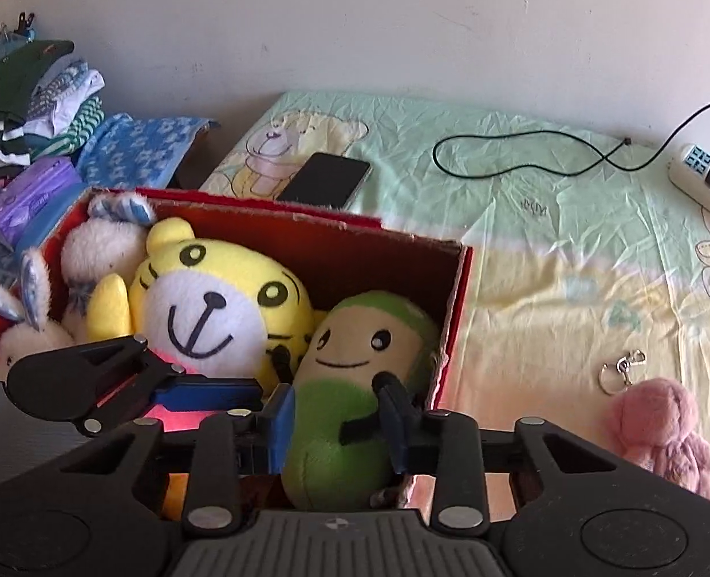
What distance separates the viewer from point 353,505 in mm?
168

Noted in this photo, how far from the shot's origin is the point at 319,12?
500 millimetres

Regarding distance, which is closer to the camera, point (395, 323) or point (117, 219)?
point (395, 323)

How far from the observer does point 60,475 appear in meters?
0.056

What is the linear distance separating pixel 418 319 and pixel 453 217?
22.5 cm

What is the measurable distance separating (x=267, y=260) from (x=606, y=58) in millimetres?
499

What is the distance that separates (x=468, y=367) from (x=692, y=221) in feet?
1.189

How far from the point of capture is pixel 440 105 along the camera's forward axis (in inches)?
21.77

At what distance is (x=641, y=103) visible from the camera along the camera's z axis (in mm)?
447

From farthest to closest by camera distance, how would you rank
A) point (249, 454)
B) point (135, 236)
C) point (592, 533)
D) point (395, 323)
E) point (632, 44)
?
1. point (632, 44)
2. point (135, 236)
3. point (395, 323)
4. point (249, 454)
5. point (592, 533)

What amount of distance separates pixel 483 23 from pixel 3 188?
2.446ft

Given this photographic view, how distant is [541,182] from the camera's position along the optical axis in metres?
0.443

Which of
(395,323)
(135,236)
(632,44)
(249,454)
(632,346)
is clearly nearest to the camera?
(249,454)

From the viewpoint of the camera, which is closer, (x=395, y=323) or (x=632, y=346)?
(x=395, y=323)

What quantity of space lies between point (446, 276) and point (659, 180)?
427mm

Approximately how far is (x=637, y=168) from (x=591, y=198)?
0.100 metres

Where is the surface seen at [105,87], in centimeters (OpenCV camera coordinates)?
(-50.6, -41.3, 69.2)

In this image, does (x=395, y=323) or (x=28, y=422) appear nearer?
(x=28, y=422)

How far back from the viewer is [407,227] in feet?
1.347

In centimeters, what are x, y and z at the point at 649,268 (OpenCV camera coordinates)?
(30.0, -2.0, 36.0)

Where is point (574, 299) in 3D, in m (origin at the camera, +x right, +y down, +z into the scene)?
(0.196, 0.010, 0.346)

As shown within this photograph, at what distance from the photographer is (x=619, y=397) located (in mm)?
262

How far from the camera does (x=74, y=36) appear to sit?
23.51 inches
